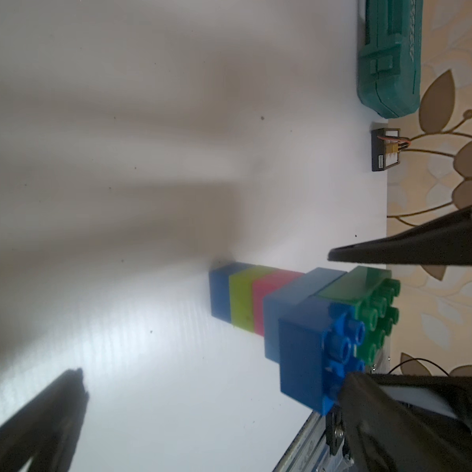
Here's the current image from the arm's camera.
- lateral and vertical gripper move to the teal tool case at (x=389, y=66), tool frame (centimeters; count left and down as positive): [-24, -12]
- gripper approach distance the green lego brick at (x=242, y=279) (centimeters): 7
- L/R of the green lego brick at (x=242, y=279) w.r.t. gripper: right
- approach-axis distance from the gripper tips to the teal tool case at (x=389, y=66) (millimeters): 353
